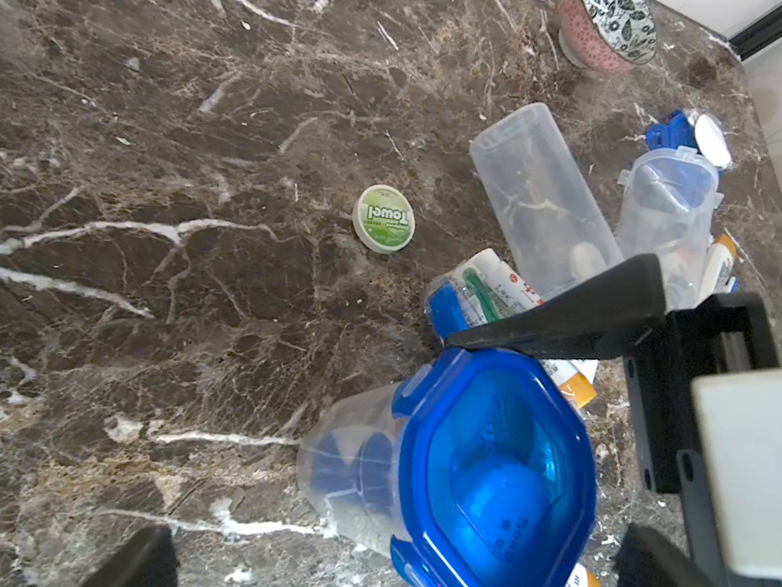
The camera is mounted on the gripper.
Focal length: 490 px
the green towel packet at (384, 218) offset from gripper (L/R): 0.8 cm left
the green towel packet at (384, 218) along-axis offset from the jaw tips: 26.4 cm
